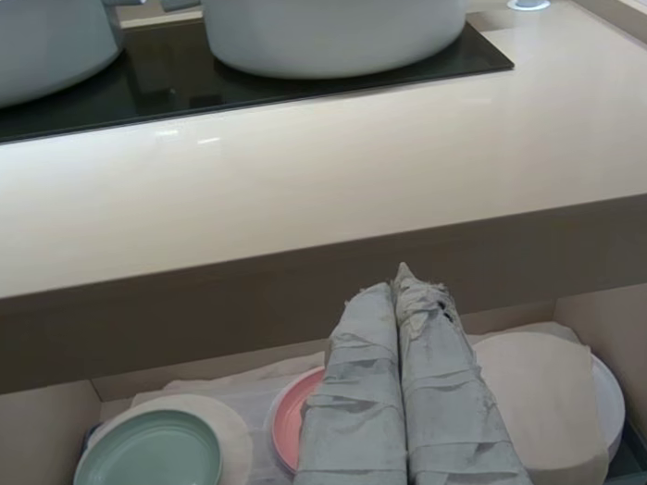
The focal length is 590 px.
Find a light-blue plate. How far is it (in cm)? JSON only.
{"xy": [147, 473], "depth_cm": 77.2}
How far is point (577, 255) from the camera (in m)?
0.470
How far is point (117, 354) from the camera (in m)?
0.455
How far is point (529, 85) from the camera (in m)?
0.598
